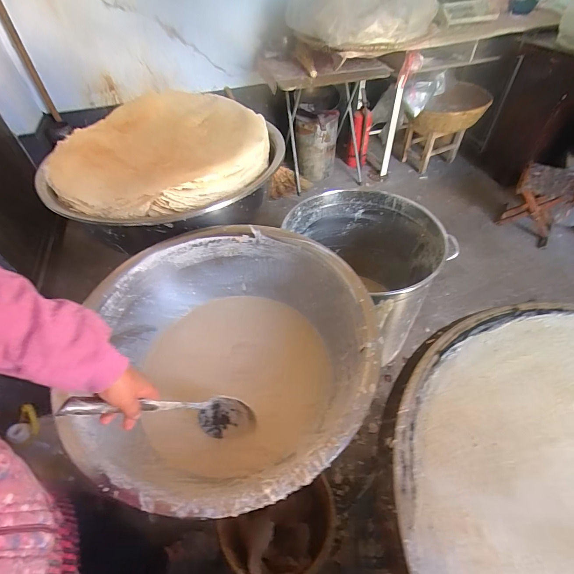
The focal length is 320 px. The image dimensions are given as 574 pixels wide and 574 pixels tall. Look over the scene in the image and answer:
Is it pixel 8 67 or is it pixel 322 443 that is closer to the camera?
pixel 322 443

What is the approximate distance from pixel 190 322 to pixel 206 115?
649mm

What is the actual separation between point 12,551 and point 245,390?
45.9cm

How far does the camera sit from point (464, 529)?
35.4 cm

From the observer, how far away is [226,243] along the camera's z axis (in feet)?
2.514

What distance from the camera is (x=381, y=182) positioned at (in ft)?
7.325

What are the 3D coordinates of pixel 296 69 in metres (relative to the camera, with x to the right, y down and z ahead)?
(0.052, -1.191, 1.758)

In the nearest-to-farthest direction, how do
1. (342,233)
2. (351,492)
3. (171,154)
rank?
(171,154)
(351,492)
(342,233)

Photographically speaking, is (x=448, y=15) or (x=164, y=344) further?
(x=448, y=15)

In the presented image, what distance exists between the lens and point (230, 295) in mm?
843

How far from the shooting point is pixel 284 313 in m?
0.800

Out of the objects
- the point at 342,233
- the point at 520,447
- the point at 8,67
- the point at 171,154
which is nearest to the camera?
the point at 520,447

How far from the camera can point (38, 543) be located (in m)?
0.263

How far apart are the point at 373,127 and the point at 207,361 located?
223.2 cm

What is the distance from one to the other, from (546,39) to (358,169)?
1.103m

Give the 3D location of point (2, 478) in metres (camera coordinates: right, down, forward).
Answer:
(-0.230, 0.155, 0.260)

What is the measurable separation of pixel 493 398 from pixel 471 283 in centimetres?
132.2

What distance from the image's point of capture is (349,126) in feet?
7.227

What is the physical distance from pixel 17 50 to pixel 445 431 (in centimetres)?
248.7

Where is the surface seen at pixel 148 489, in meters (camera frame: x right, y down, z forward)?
(-0.185, 0.270, 0.429)

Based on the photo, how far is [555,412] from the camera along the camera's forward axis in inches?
17.00

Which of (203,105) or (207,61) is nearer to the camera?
(203,105)

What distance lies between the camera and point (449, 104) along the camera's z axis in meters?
2.064
